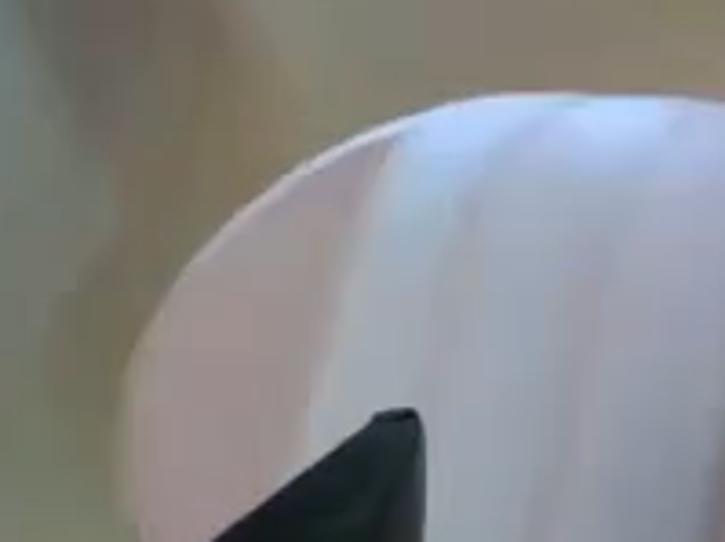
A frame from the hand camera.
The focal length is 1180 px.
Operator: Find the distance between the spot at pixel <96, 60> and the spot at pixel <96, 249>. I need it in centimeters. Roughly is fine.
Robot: 4 cm
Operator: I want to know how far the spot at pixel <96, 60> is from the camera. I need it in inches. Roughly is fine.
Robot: 11 in
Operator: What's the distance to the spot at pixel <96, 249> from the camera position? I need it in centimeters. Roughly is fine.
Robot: 27 cm
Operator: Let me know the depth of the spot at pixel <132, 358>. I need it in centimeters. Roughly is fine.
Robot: 26 cm
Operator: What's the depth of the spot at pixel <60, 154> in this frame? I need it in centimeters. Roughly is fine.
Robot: 28 cm
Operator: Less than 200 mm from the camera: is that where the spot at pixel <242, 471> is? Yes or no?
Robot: no
